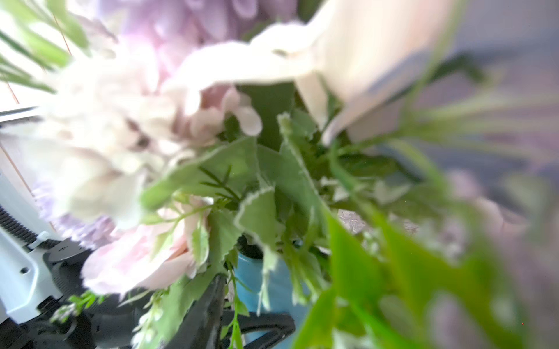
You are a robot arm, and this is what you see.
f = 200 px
How far into the scene is the point at (236, 293), counting from the camera? No need to be exact. -> I'd say 0.17 metres.
Depth to the point at (157, 61), please. No need to be exact. -> It's 0.05 metres away.
What's the range from the camera to the point at (307, 284)? No need to be exact. -> 0.09 metres from the camera.
What is the distance between the camera and the point at (92, 264)? No need to be exact. -> 0.10 metres or so.
Estimate the true distance between the point at (36, 310) and the point at (108, 317). No need to be exact. -> approx 0.07 metres
Find the distance between the point at (230, 329) and the camera. No need to be exact. -> Maybe 0.19 metres.
need distance the point at (236, 293) to the point at (92, 264)
No need to be exact. -> I get 0.11 metres.
